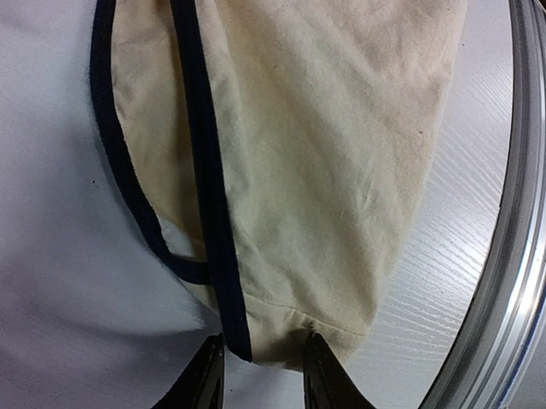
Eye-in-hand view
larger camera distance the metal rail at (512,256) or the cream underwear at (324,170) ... metal rail
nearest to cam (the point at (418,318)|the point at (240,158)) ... point at (240,158)
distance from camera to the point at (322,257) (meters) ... 0.099
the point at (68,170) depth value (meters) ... 0.083
